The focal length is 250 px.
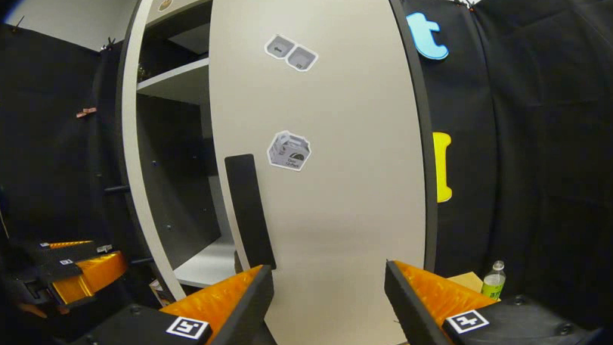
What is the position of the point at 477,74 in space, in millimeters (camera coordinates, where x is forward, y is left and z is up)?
(793, -758, 487)

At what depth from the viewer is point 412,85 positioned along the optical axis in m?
0.275

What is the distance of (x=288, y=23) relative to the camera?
269 millimetres

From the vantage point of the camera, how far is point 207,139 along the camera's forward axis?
2.108ft

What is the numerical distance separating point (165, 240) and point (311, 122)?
0.423m

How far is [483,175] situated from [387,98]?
0.907 m

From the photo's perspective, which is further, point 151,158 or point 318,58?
point 151,158

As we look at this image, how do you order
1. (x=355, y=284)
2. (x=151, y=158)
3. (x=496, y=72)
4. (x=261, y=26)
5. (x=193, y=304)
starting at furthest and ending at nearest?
1. (x=496, y=72)
2. (x=151, y=158)
3. (x=355, y=284)
4. (x=261, y=26)
5. (x=193, y=304)

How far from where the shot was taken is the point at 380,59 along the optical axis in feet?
0.891

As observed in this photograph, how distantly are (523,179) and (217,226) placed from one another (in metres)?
1.159

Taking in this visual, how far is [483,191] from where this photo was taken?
0.876m

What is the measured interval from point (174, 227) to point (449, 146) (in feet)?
3.294

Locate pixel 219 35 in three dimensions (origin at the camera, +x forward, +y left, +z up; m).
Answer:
(0.276, 0.128, 0.218)

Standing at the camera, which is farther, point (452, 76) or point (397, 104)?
point (452, 76)

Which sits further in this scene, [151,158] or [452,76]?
[452,76]

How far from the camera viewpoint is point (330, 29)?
0.268 m

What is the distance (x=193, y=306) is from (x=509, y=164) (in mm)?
1151

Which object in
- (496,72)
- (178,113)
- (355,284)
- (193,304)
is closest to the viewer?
(193,304)

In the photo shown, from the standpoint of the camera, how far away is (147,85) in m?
0.360

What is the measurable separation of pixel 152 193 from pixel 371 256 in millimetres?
432

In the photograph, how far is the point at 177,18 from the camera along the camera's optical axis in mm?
332

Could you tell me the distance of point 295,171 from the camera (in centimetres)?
30.1

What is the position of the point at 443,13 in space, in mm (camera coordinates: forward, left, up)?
(764, -636, 842)
